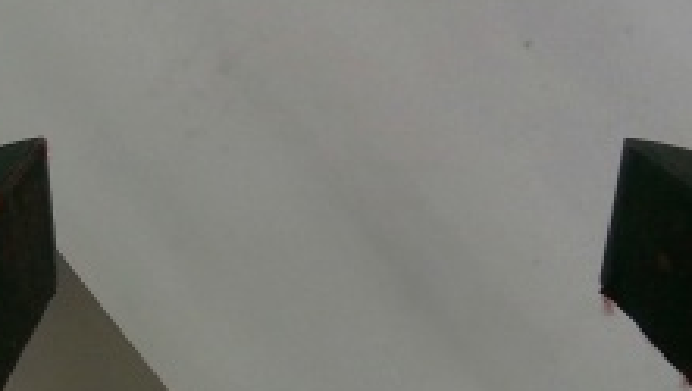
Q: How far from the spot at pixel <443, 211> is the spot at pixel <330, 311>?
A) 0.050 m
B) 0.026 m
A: A
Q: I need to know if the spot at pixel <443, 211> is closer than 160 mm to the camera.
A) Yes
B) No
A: B
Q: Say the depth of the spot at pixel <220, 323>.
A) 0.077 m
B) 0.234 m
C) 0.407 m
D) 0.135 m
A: B
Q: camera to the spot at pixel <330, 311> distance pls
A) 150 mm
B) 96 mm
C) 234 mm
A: C
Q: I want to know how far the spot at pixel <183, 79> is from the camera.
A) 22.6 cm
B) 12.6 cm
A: A
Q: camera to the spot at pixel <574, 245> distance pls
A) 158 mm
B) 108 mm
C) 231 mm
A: C
